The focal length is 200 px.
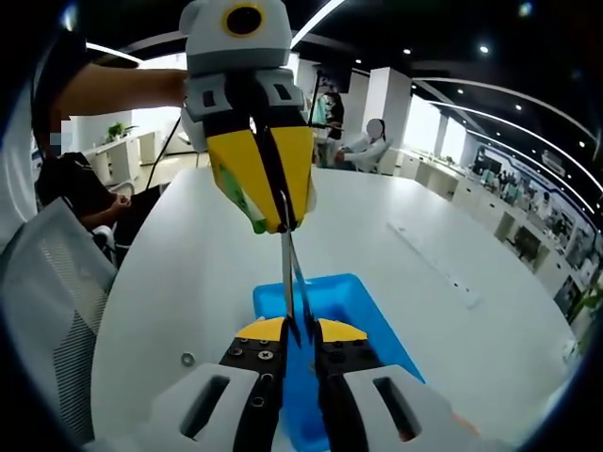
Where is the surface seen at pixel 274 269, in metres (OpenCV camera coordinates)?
(-0.043, 0.060, 0.293)

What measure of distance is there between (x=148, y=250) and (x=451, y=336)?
0.511 m

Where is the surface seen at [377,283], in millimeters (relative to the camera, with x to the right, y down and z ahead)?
(117, 86, 293)

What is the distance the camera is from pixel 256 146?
0.082 meters

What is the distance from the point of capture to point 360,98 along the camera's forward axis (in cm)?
367.6

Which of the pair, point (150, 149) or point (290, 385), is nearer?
point (290, 385)

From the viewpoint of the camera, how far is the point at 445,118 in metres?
3.807

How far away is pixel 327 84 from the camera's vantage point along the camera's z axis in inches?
60.20

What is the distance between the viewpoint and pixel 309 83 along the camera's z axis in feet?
11.111

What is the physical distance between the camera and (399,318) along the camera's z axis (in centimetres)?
23.5

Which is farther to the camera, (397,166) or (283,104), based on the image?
(397,166)

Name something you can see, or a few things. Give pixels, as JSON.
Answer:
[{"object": "thin metal tweezers", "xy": [287, 273]}]

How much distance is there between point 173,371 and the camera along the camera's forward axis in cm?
13.2

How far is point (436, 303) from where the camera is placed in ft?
0.855

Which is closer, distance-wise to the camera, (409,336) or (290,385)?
(290,385)

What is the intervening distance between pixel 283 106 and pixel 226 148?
0.148 ft

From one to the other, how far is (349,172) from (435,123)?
5.184m

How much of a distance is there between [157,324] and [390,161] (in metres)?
4.275
